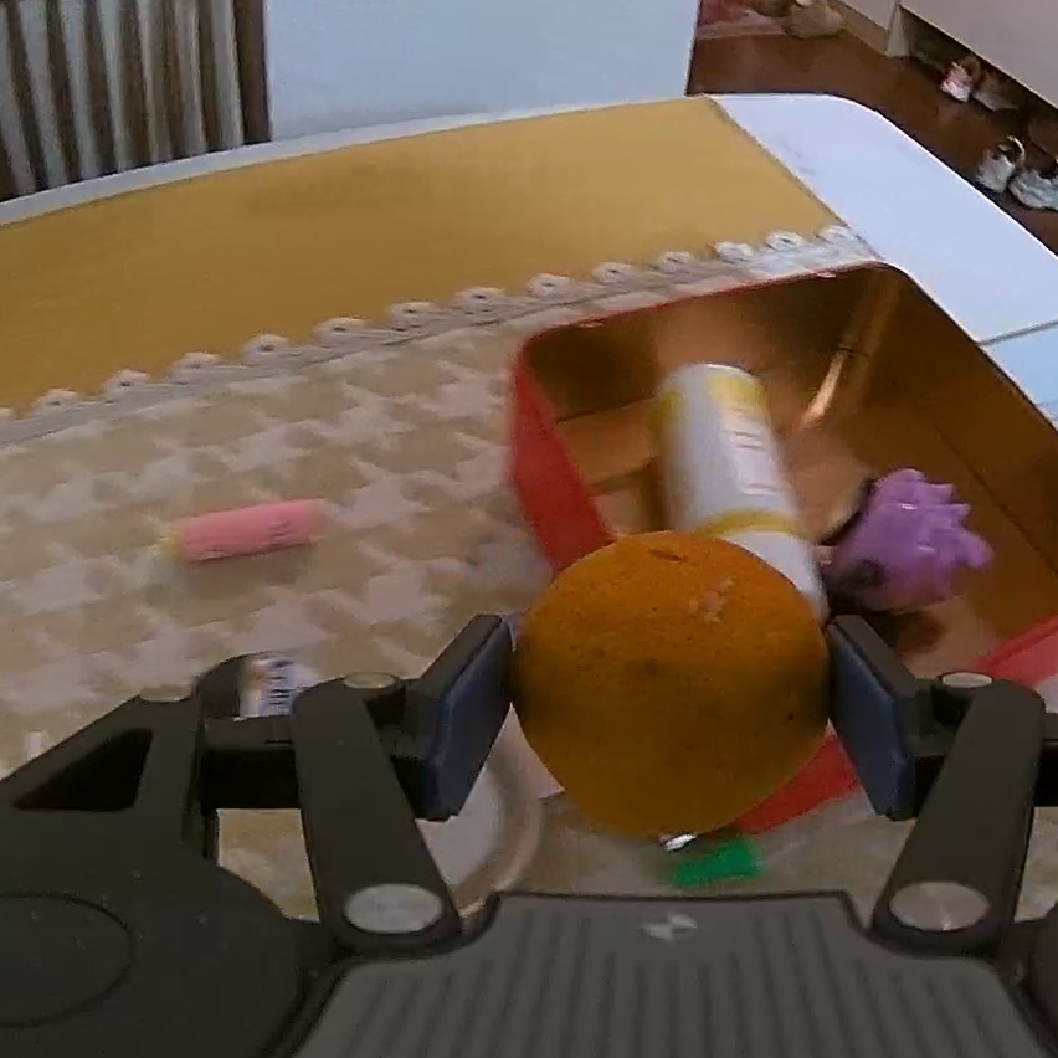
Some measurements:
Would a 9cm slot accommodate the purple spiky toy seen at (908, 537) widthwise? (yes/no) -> Yes.
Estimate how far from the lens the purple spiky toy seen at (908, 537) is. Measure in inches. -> It's 12.4in away.
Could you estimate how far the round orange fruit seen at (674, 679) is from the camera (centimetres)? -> Approximately 12.8cm.
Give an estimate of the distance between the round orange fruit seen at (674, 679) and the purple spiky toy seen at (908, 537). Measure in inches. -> Around 8.0in.
